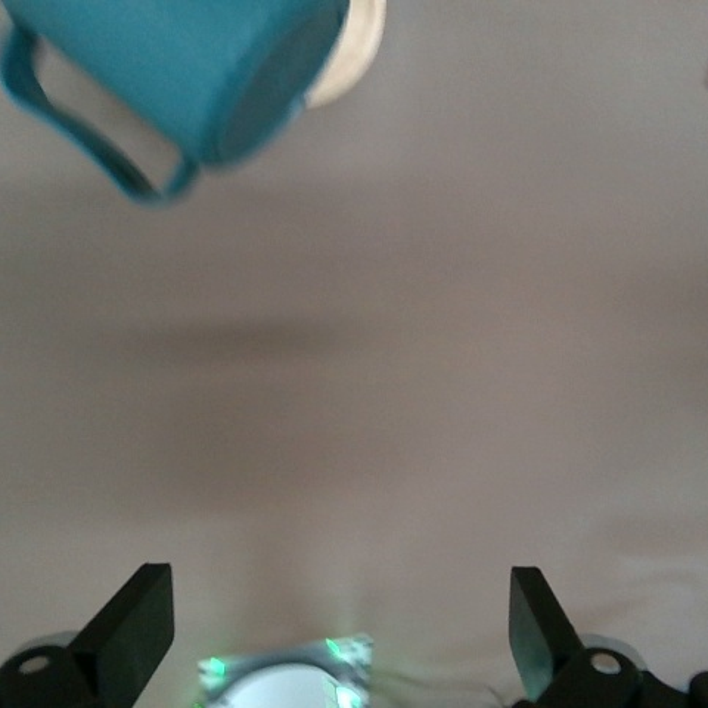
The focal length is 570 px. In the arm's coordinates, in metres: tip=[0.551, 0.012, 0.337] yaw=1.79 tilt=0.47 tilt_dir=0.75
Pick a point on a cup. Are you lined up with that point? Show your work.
Cup: pixel (186, 67)
Where the gripper would land: (259, 249)
Offset right in the image: about -0.024 m
Offset up in the image: about 0.130 m
Image right, in the arm's axes = (cos(yaw), sin(yaw)) = (cos(1.79), sin(1.79)) = (-0.217, 0.976)
Image up, in the arm's axes = (-sin(yaw), cos(yaw)) = (-0.976, -0.217)
Move = offset right * image right + offset up * image up = -0.024 * (-0.217, 0.976) + 0.130 * (-0.976, -0.217) = (-0.122, -0.052) m
Target = tip + move = (0.551, 0.012) + (-0.122, -0.052) = (0.429, -0.040) m
Distance to move = sqrt((-0.122)^2 + (-0.052)^2) = 0.133 m
Lined up (within 0.02 m)? 0.133 >= 0.02, so no
